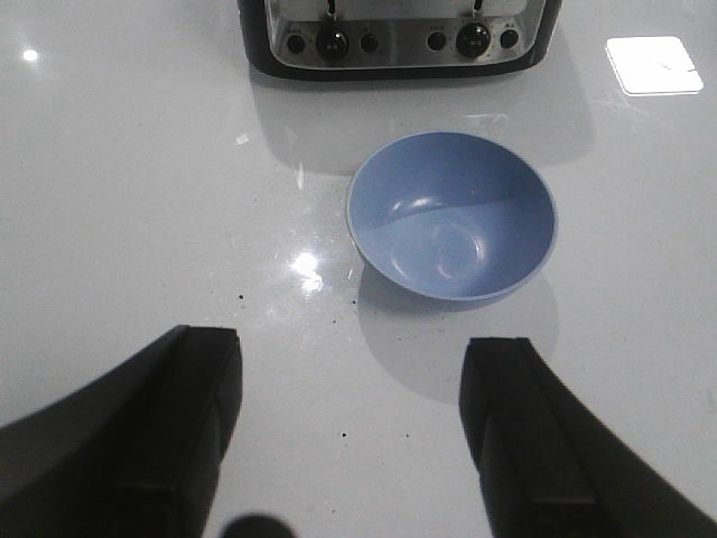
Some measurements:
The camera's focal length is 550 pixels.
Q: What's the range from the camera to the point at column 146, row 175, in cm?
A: 43.4 cm
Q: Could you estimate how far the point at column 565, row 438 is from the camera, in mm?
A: 83 mm
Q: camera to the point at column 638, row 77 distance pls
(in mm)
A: 495 mm
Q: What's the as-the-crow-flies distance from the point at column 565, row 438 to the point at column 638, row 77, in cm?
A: 49.9 cm
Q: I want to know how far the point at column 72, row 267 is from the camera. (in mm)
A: 389 mm
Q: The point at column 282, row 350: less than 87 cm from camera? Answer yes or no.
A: Yes
